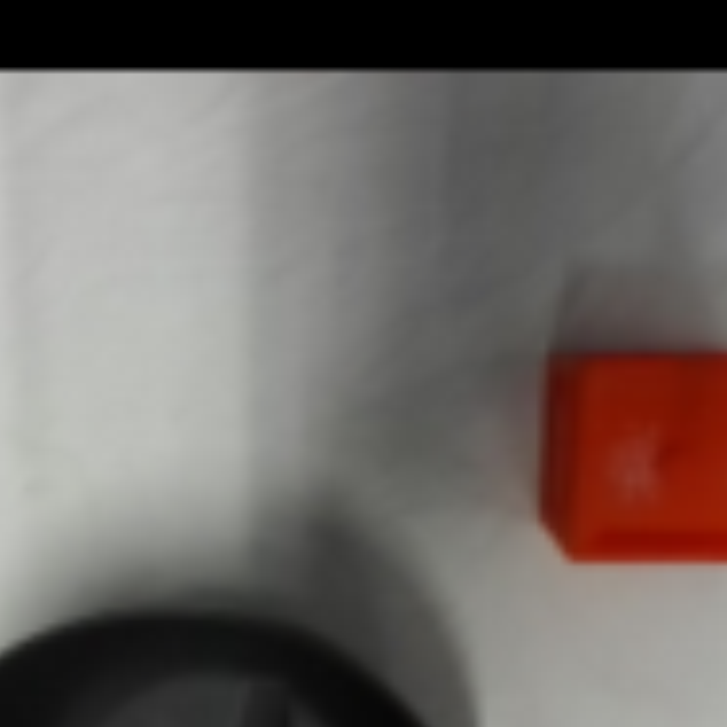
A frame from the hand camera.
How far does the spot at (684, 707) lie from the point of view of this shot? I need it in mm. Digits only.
296
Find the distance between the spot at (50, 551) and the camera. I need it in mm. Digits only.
299
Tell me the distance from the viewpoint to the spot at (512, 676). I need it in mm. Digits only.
296
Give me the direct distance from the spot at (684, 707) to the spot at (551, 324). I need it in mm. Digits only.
132
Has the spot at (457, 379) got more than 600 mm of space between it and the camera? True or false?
false
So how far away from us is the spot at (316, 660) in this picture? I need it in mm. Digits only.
268
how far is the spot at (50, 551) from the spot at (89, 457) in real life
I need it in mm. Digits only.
34
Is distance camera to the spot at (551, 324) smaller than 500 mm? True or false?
true
